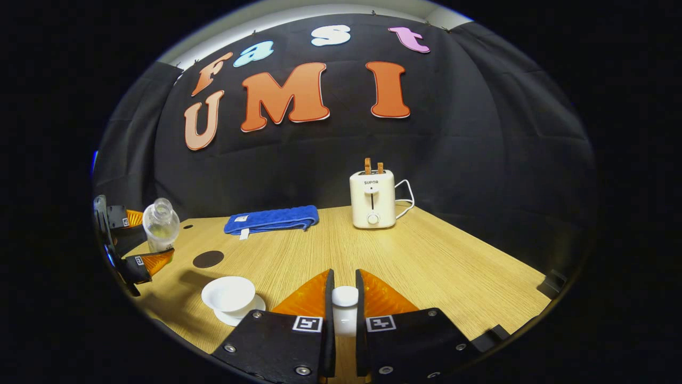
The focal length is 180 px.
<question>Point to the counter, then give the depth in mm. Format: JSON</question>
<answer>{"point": [427, 250], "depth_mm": 310}</answer>
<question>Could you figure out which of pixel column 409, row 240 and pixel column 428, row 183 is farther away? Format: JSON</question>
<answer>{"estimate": "pixel column 428, row 183"}</answer>
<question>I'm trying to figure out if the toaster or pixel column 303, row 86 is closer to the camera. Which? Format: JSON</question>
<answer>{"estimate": "toaster"}</answer>
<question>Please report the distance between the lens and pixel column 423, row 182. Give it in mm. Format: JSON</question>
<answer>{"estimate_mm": 685}</answer>
